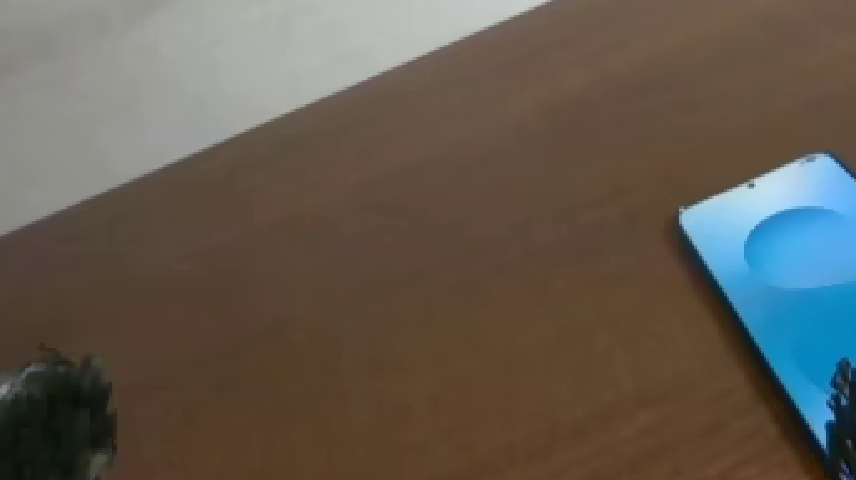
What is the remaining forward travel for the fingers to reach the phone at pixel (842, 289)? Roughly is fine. Something like 0.17 m.
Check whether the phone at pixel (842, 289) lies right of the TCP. Yes
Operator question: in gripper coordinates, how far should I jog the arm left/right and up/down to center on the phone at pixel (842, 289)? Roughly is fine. It's 0.13 m right and 0.11 m down in the gripper's frame.
